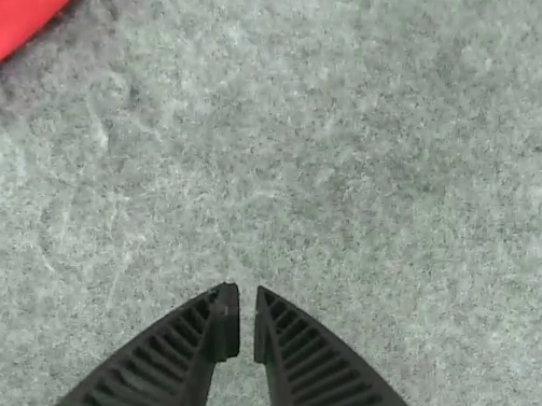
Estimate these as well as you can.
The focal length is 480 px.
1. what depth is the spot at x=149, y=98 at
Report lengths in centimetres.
Roughly 19.2 centimetres
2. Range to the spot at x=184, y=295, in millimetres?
Roughly 198 millimetres
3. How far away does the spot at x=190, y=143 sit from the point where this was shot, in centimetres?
Roughly 19.5 centimetres
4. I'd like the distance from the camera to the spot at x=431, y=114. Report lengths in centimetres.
Roughly 21.0 centimetres
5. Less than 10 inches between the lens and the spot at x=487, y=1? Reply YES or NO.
YES
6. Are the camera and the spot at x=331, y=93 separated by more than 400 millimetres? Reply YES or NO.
NO
